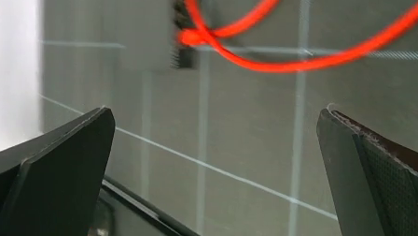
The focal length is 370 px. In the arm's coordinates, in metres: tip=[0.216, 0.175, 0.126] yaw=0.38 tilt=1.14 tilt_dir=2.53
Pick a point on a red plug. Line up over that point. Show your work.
Red plug: pixel (191, 38)
Going straight down, the gripper lands at: (360, 103)
Error right in the picture ≈ -0.150 m
Error up in the picture ≈ 0.048 m
Picture right, in the arm's axes = (cos(yaw), sin(yaw)) = (cos(0.38), sin(0.38)) = (0.929, 0.371)
Picture up, in the arm's axes = (-sin(yaw), cos(yaw)) = (-0.371, 0.929)
Move = error right × picture right + error up × picture up = -0.150 × (0.929, 0.371) + 0.048 × (-0.371, 0.929) = (-0.157, -0.011) m
Goal = tip + move = (0.216, 0.175) + (-0.157, -0.011) = (0.059, 0.164) m
Length of the move = √((-0.157)² + (-0.011)²) = 0.157 m
Lined up before moving (within 0.02 m)? 0.157 ≥ 0.02, so no
